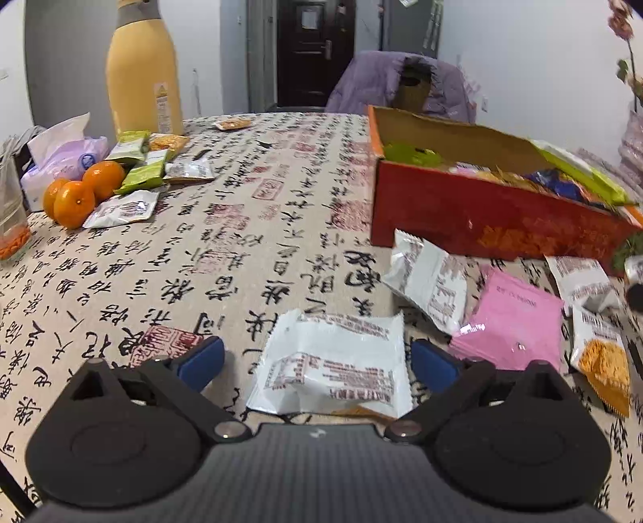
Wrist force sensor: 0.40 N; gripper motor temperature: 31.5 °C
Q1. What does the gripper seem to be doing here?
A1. It seems to be getting ready to pick up a white snack packet from the table.

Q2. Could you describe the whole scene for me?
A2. A table covered with a cloth printed in black and red Chinese characters holds scattered snack packets, some orange fruit, a pack of tissues and a tall yellow bottle. An open red box with more packets inside sits on the right, and a dark gripper reaches in from the bottom. Behind the table are a chair with a purple jacket over it, pale walls and a dark door.

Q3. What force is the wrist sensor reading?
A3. The wrist force sensor reads 0.40 N.

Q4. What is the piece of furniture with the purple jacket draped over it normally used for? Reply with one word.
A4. Sitting

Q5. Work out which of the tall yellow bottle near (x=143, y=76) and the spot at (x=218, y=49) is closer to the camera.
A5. The tall yellow bottle near (x=143, y=76) is the nearer one.

